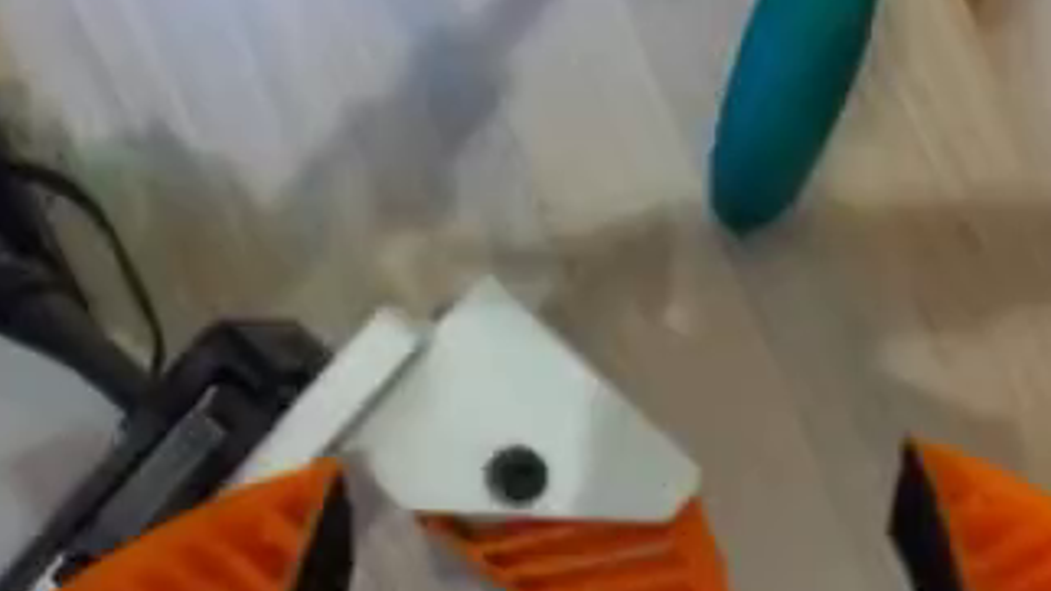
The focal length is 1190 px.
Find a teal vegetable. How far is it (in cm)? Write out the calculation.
Pixel: (814, 17)
Edges: (740, 50), (845, 94)
Apparent span = √((845 - 740)² + (94 - 50)²) = 114 px
Actual span ≈ 3.2 cm
Distance from the camera = focal length · actual span / apparent span = 1190 · 3.2 / 114 = 33.4 cm
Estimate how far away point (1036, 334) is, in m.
0.363
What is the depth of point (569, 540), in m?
0.221
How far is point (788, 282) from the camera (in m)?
0.367
